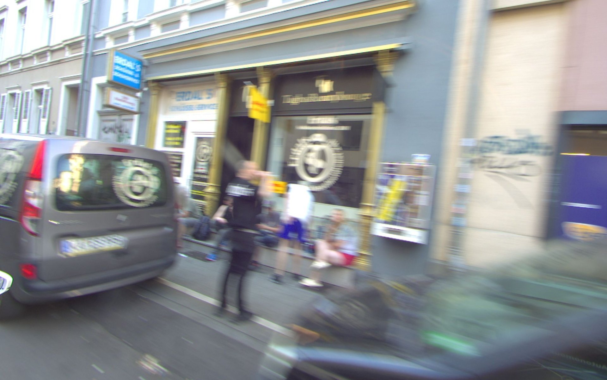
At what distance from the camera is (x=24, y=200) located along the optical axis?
2718 millimetres

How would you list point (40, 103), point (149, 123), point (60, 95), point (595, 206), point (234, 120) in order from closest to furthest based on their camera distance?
1. point (595, 206)
2. point (234, 120)
3. point (149, 123)
4. point (60, 95)
5. point (40, 103)

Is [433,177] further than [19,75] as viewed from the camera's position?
No

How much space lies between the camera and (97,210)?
3.07 metres

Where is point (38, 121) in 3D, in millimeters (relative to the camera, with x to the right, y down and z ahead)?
(-10215, -2830, 11944)

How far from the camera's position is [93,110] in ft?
30.9

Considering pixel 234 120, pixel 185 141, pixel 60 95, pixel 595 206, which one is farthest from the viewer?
pixel 60 95

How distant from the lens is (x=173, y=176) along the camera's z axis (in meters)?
3.88

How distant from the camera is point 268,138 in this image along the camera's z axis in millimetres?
6079

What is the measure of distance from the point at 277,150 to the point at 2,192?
4348 millimetres

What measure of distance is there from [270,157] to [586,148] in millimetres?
9063

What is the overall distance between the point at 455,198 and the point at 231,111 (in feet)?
15.5

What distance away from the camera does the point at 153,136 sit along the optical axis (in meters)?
7.84

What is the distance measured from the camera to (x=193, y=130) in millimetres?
7293

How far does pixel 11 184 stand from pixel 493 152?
5.26m

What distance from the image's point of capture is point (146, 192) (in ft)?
11.7

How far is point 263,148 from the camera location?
6059 millimetres

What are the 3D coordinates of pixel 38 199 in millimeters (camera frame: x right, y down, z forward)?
(-2340, 6, 2739)

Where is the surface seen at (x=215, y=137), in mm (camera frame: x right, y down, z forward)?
(-1891, -1237, 6595)

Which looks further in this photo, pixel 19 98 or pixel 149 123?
pixel 19 98

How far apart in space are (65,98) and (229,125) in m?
7.76

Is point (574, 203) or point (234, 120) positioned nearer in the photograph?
point (574, 203)

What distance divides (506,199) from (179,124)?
8.16 m
